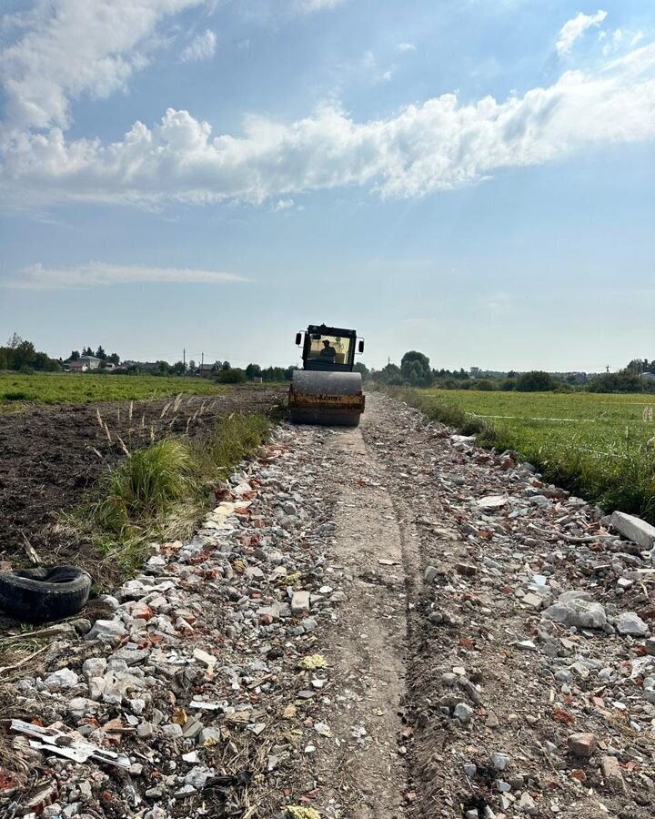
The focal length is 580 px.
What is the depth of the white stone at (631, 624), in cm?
477.3
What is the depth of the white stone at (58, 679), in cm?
337.3
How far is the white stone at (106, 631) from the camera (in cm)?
395.2
